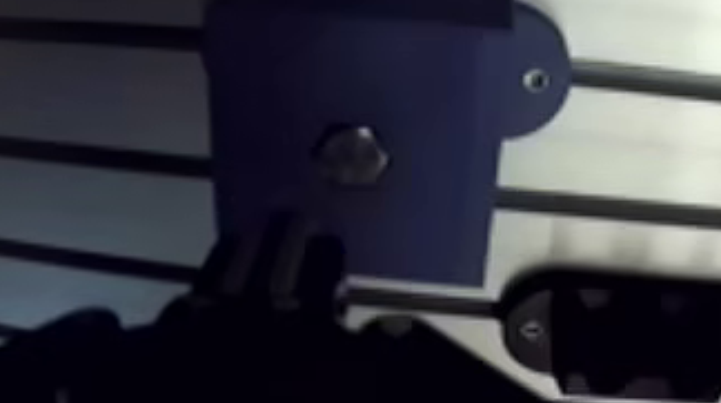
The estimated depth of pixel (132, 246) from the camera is 13.1 inches.
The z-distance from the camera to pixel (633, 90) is 10.5 inches.
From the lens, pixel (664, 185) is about 11.1 inches away.
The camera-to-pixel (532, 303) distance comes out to 12.1 inches.
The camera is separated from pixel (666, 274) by 11.9 inches.
